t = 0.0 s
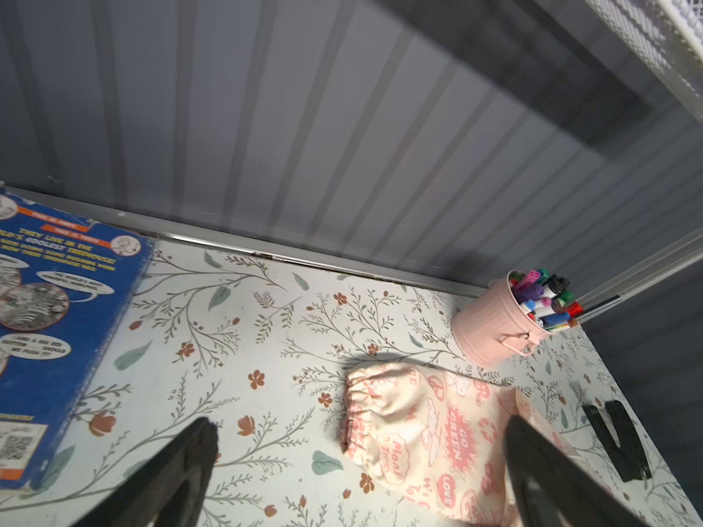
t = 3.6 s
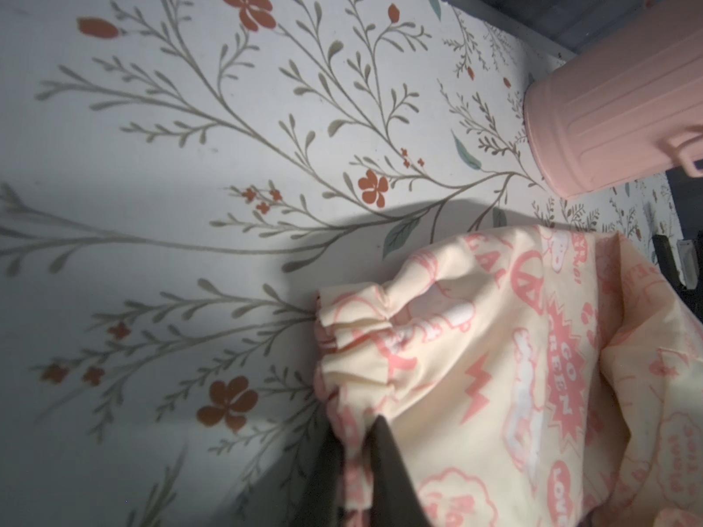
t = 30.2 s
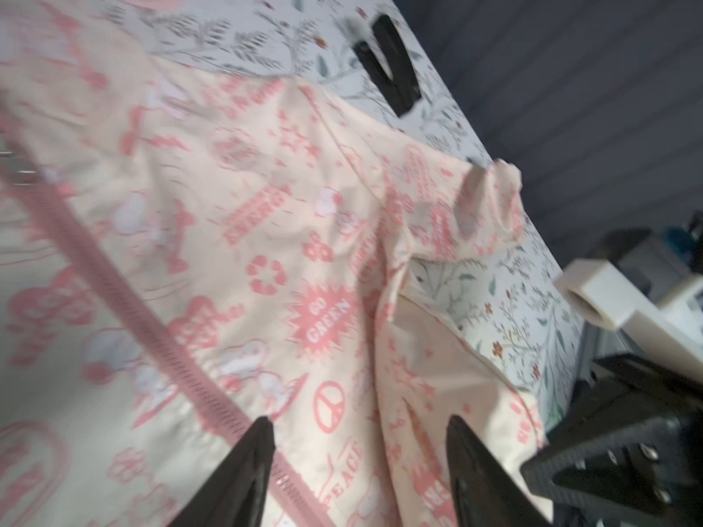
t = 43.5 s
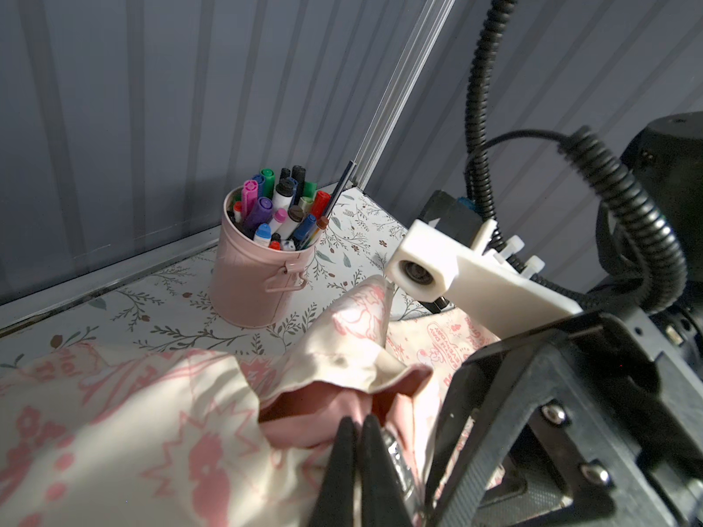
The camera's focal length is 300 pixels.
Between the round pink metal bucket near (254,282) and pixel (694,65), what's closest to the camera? round pink metal bucket near (254,282)
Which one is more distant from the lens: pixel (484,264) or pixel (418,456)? pixel (484,264)
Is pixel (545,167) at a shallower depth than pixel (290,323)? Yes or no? No
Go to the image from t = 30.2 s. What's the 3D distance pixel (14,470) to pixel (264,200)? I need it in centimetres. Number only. 18.4
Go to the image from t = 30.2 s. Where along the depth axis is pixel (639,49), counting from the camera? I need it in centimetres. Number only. 37.3
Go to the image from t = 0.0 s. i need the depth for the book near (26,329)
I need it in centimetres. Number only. 21.9
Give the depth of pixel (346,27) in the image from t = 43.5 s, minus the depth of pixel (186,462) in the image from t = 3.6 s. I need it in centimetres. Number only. 31.3
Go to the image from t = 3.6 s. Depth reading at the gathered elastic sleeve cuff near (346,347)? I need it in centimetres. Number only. 8.6
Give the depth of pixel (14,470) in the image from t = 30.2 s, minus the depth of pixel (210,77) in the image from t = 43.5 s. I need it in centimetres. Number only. -15.7
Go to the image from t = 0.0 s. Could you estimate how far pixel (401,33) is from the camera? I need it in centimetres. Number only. 25.8
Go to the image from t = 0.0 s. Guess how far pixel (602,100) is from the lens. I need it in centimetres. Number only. 32.8
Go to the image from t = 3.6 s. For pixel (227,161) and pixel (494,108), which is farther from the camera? pixel (494,108)
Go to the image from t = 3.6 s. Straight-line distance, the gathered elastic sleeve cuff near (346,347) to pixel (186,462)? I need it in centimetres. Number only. 4.9
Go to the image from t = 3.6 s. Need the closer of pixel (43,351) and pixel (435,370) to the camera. pixel (43,351)
